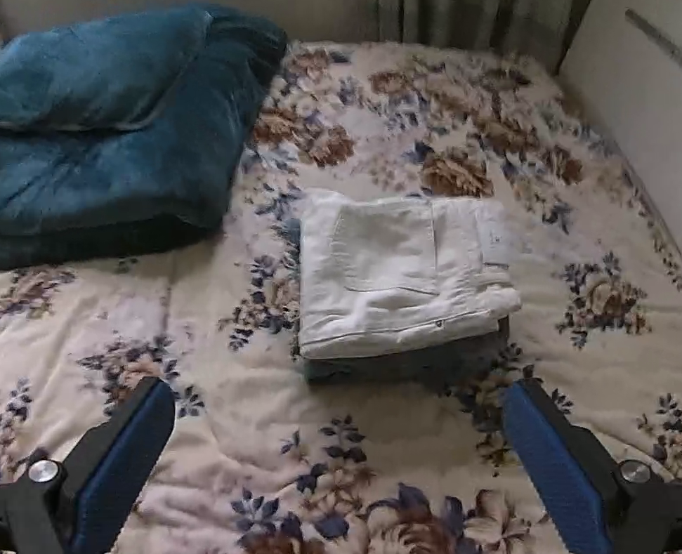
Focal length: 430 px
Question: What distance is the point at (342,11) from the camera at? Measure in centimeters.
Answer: I'd say 130.7 cm.

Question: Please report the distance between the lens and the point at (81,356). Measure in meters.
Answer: It's 0.653 m away.

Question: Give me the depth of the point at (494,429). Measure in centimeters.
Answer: Around 56.8 cm.

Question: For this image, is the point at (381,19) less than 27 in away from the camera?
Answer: no

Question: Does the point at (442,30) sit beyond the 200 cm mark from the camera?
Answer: no

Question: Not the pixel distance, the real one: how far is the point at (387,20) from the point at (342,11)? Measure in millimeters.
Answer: My estimate is 172 mm.

